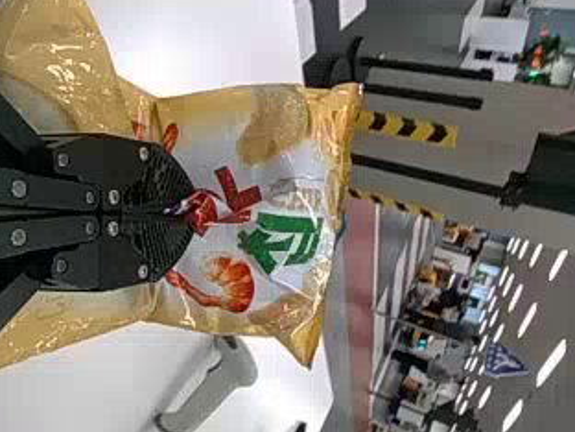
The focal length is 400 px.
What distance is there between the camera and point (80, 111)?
9.90 inches

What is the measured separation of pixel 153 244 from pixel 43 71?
4.80 inches

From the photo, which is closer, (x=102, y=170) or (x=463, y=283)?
(x=102, y=170)

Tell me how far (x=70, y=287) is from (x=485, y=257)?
35.549 ft

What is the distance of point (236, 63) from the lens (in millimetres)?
487

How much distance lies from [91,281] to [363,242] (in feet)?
13.920

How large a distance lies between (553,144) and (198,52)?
148.0 centimetres

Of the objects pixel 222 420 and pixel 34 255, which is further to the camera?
pixel 222 420

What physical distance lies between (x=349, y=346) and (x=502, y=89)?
363.0 cm

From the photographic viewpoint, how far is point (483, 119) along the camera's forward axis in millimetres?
2342

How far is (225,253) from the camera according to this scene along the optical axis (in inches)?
10.63

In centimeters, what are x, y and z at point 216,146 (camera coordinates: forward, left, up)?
(26.7, 4.6, 4.6)

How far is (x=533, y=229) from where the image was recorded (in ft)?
7.364

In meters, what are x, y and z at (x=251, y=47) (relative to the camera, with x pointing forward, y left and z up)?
(0.504, 0.044, 0.213)

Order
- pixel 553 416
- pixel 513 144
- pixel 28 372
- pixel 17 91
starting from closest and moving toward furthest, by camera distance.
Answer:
pixel 17 91, pixel 28 372, pixel 513 144, pixel 553 416

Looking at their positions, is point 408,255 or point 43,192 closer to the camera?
point 43,192

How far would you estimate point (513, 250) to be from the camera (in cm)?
942.9

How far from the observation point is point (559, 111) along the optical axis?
7.345ft

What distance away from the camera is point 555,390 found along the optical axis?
5.458m

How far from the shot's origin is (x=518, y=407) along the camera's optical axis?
6780 mm

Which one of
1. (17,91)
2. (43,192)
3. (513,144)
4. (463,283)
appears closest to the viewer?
(43,192)

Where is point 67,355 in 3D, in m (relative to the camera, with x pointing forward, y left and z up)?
(0.408, 0.215, -0.137)

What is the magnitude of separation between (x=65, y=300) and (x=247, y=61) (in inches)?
13.98
